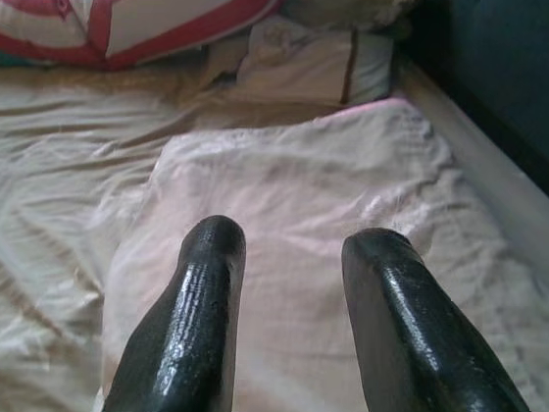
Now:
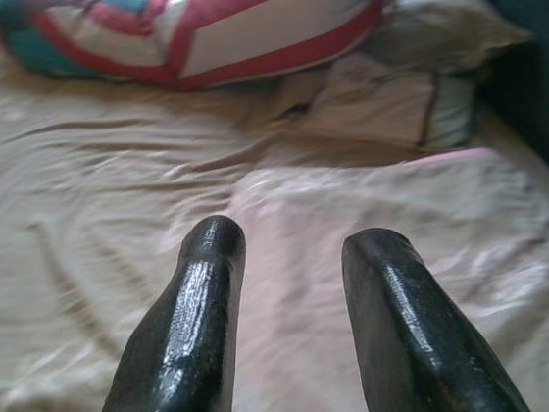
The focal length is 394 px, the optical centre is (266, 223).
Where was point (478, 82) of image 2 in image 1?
[397, 38]
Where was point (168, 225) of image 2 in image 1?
[98, 201]
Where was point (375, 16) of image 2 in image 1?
out of view
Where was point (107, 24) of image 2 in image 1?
[22, 6]
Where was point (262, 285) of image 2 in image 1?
[169, 240]
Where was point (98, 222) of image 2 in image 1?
[27, 204]
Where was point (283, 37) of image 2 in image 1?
[198, 6]
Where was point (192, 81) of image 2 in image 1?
[118, 59]
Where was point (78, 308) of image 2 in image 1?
[6, 286]
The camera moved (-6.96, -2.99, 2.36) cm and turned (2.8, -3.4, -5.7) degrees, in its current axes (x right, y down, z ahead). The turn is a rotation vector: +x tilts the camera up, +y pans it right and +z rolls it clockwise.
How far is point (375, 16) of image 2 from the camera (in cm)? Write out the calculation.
Match in image 1: out of view, so can't triangulate
Estimated depth ~ 63.4 cm
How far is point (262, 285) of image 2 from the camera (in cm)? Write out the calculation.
Match in image 1: (169, 240)
Lens distortion: small
Corrected for the turn = (169, 240) rotated by (-2.8, 3.4, 5.7) degrees = (191, 250)
Disparity in x = 191 - 262 = -71 px
Pixels from centre = 191 - 266 = -75 px
Depth = (focal length * move right - pixels from centre * move ahead) / disparity = (394 * (-6.96) - (-75) * 2.36) / (-71) = (-2742.24 - (-177)) / (-71) = -2565.24 / (-71) = 36.1 cm
